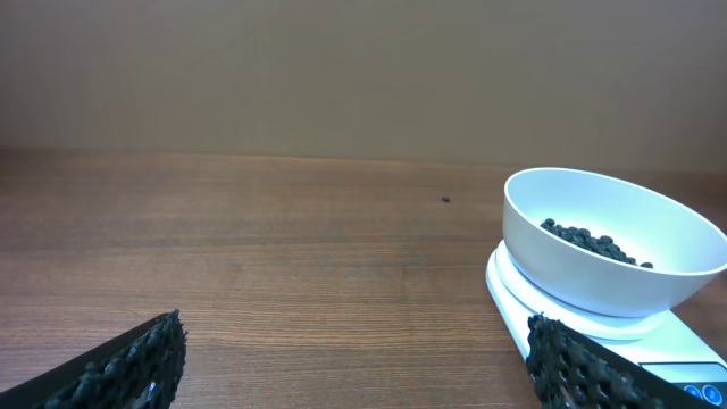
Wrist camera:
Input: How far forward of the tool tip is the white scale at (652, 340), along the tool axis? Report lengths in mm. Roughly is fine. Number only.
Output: 144
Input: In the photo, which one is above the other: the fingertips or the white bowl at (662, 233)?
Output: the white bowl at (662, 233)
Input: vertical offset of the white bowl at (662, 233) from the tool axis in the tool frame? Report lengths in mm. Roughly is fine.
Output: down: 99
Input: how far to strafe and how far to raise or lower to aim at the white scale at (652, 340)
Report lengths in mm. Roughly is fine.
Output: right: 231 and down: 152
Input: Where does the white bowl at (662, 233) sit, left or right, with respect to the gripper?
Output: right
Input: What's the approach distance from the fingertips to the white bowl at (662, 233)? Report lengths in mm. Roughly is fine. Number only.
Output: 221
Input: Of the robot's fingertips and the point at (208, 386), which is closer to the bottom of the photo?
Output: the point at (208, 386)
